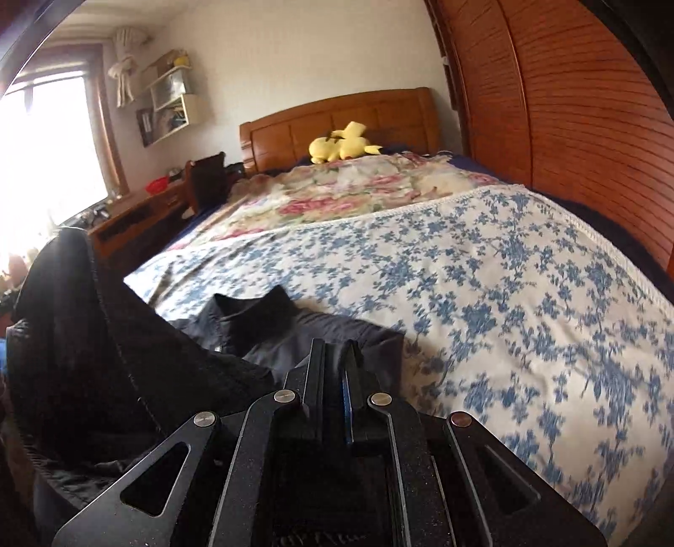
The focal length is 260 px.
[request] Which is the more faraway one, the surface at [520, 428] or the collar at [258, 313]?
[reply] The collar at [258, 313]
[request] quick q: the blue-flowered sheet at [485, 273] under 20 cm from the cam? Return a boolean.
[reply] False
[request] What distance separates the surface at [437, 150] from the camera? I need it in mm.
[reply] About 1548 mm
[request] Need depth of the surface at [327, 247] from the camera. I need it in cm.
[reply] About 60.5 cm
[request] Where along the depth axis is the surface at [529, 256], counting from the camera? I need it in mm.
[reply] About 351 mm
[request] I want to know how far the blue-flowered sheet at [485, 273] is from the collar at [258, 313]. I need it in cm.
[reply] About 36.1 cm
